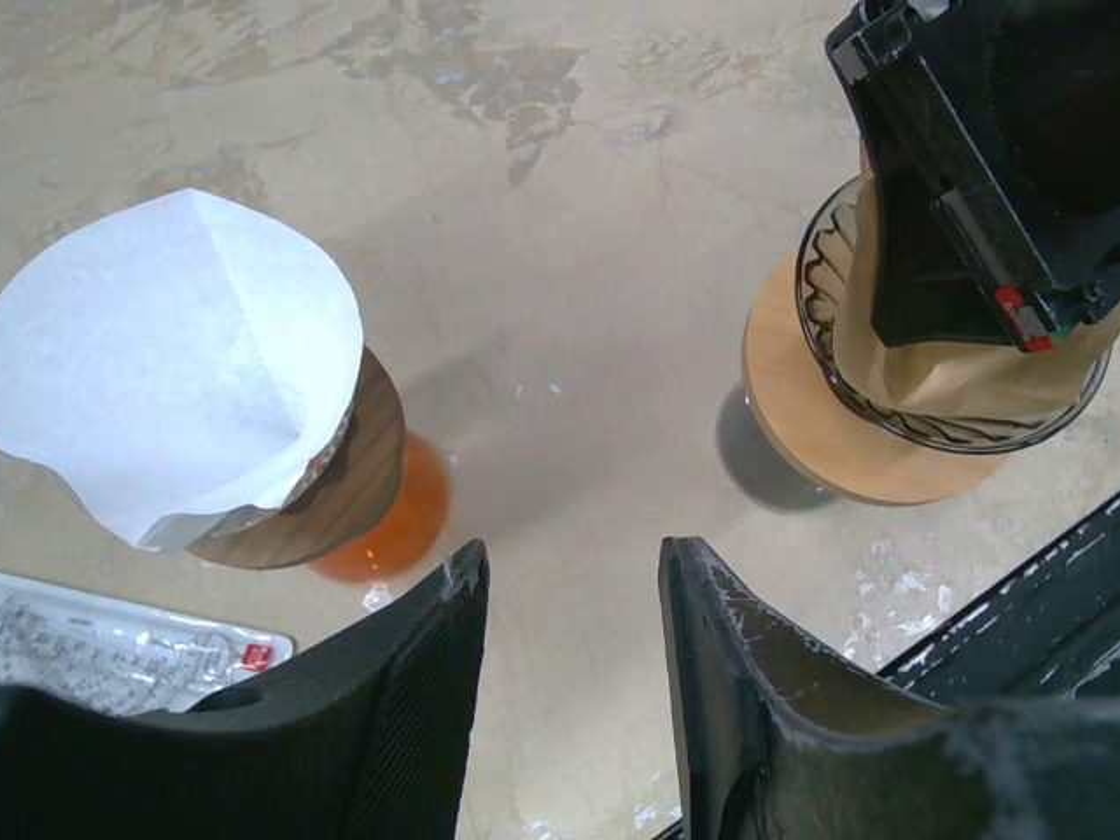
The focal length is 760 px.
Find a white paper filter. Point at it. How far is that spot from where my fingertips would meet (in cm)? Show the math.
Where the fingertips would meet: at (589, 554), depth ~ 14.8 cm
White paper filter: at (161, 368), depth ~ 24.4 cm
Forward = object depth - fingertip depth = 24.4 - 14.8 = 9.6 cm
Right of the fingertips ~ -14.5 cm
Down from the fingertips ~ -4.4 cm
Distance = sqrt(forward**2 + right**2 + down**2) = sqrt(9.6**2 + (-14.5)**2 + (-4.4)**2) = 17.9 cm
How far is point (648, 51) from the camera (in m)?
0.52
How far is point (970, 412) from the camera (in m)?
0.25
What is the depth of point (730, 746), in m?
0.09
